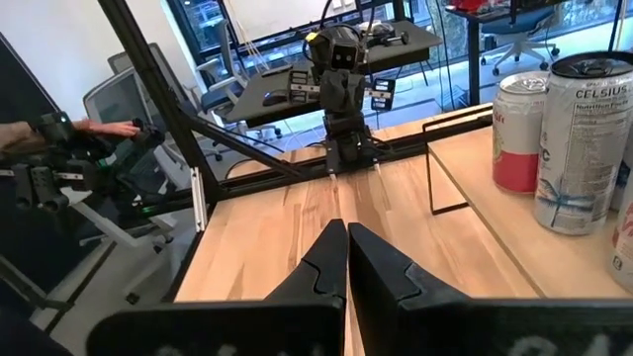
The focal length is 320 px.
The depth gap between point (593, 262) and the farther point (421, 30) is 922 millimeters.
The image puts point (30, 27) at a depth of 2086 millimeters.
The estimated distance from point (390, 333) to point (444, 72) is 3716 millimeters.
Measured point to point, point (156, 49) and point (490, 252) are 3262 millimeters apart.
